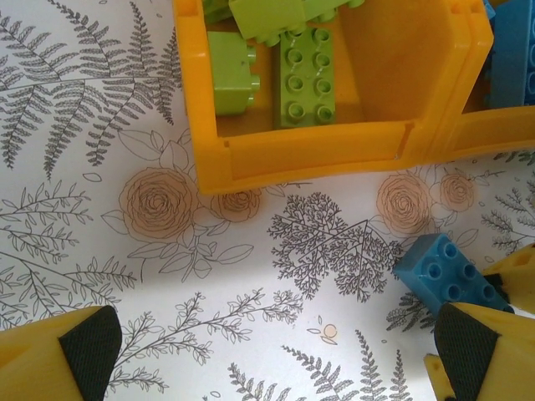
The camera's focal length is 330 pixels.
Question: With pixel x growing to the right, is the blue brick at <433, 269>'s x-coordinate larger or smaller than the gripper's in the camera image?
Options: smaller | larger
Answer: larger

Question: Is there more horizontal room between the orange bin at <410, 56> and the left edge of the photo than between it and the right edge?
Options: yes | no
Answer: yes

